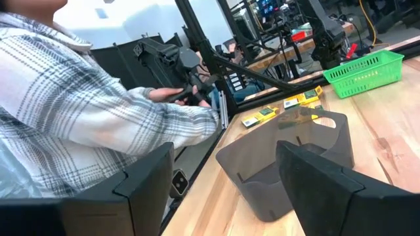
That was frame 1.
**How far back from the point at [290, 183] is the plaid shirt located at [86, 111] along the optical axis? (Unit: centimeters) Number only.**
26.4

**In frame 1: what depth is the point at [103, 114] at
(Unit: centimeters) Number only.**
36.9

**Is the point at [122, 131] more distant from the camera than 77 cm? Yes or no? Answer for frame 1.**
no

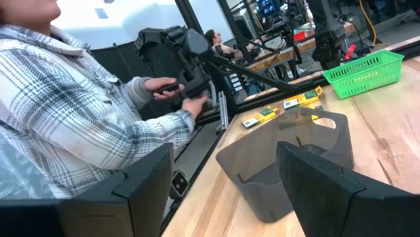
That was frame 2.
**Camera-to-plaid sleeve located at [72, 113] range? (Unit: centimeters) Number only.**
41.1

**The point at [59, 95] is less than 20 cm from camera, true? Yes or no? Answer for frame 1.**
no

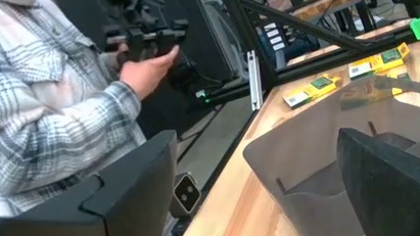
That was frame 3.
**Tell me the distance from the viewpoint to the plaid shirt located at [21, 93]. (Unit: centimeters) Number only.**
55.6

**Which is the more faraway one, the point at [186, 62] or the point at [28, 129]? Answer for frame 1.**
point at [186, 62]

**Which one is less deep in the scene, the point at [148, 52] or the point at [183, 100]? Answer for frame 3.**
point at [148, 52]

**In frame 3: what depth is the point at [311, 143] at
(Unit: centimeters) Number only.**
40.8

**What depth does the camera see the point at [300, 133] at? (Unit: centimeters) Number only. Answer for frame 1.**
40.7

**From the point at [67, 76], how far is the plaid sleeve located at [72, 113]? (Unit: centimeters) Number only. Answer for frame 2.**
10.4

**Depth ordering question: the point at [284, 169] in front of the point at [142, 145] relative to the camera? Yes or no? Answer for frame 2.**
yes

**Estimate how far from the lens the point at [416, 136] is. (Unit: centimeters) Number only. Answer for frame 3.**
36.3

